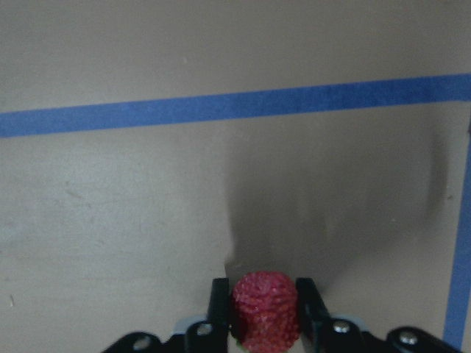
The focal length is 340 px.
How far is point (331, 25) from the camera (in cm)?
12.6
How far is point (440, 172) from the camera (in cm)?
14.3
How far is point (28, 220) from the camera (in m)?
0.15
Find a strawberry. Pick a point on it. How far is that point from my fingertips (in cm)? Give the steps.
Where the fingertips would meet: at (262, 300), depth ≈ 16.0 cm
Strawberry: at (266, 326), depth ≈ 12.6 cm
Ahead = object depth - fingertip depth = 12.6 - 16.0 = -3.4 cm
Right of the fingertips ≈ -0.1 cm
Down from the fingertips ≈ -0.3 cm
Distance = √(ahead² + right² + down²) = √((-3.4)² + (-0.1)² + (-0.3)²) = 3.4 cm
